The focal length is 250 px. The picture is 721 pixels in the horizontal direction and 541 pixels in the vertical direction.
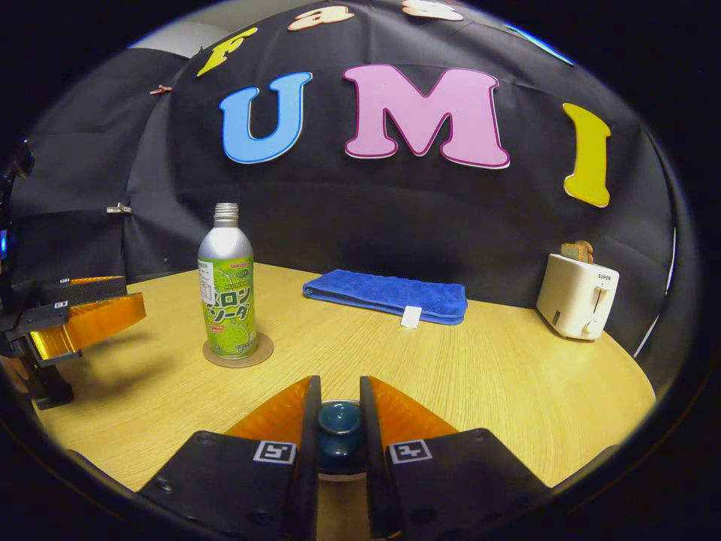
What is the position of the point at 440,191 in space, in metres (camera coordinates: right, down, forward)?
(0.193, -0.212, 0.520)

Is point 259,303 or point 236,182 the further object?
point 236,182

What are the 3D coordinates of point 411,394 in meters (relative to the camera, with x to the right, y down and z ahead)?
(0.061, 0.156, 0.231)

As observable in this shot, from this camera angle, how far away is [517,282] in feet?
1.761

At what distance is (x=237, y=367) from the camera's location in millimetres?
241

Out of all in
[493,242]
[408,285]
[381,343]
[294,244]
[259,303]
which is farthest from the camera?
[294,244]

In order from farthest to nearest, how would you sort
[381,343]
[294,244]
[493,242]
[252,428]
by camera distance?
[294,244], [493,242], [381,343], [252,428]

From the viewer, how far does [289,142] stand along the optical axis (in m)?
0.544

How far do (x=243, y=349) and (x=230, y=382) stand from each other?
0.057 meters

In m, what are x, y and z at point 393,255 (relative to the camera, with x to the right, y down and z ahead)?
(0.089, -0.044, 0.628)

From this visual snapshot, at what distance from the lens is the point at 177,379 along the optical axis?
0.187 meters

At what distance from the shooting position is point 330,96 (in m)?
0.470

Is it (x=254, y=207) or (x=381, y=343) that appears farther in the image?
(x=254, y=207)

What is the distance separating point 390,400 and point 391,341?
0.876 ft

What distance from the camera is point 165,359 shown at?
21.4cm

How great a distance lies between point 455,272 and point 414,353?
0.338m

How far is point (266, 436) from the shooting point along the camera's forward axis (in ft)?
0.221

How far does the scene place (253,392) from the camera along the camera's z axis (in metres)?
0.205

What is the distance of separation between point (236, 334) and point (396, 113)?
0.609m

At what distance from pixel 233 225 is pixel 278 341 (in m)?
0.199

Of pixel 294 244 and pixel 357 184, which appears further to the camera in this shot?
pixel 294 244

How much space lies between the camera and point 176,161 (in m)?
0.633

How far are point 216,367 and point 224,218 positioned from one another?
0.203 meters
